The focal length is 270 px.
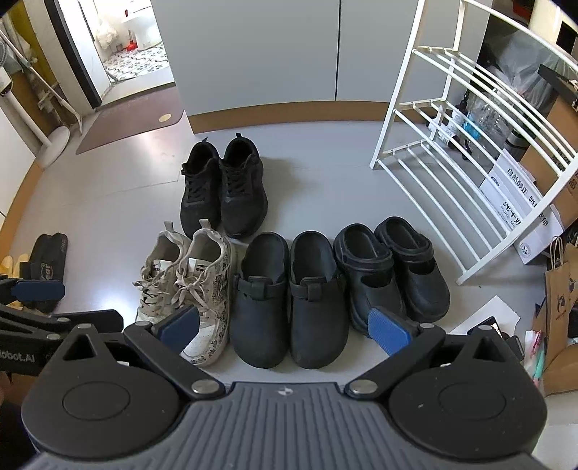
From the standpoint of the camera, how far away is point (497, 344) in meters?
0.07

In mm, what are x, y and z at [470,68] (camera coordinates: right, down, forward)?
(413, -402, 400)

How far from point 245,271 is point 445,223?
532 millimetres

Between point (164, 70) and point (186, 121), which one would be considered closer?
point (186, 121)

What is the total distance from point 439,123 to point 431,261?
18.63 inches

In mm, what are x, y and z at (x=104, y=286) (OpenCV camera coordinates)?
(-500, 111, 600)

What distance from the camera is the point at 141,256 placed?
63.7cm

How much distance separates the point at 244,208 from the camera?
62.1cm

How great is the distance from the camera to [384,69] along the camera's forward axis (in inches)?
25.30

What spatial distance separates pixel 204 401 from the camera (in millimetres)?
54

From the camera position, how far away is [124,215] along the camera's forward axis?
0.71m

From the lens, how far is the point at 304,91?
729mm

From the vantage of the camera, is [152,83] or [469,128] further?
[152,83]

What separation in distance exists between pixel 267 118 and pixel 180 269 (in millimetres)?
590

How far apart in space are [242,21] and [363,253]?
2.161 feet

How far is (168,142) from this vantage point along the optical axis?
2.784ft

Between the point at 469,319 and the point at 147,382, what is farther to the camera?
the point at 469,319

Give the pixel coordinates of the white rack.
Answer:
[466,173]
